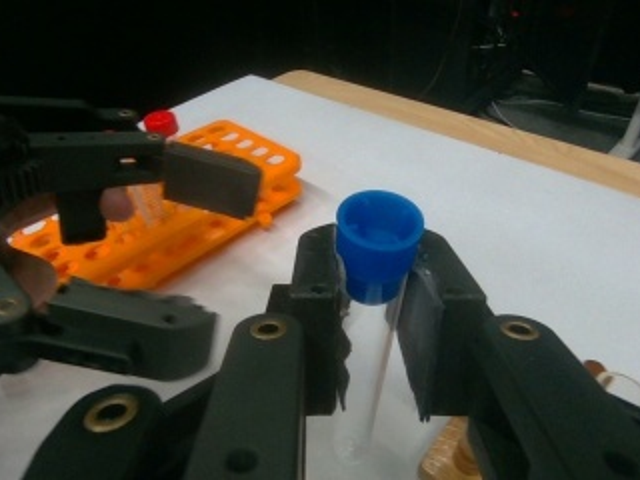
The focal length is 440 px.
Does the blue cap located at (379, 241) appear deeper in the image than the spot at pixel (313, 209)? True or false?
false

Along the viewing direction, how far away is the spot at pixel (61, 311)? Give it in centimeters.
10

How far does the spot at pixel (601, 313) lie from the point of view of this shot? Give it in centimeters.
28

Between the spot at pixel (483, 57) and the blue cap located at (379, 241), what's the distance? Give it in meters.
1.91

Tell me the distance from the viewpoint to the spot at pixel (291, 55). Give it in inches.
63

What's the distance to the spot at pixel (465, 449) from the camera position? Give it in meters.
0.20

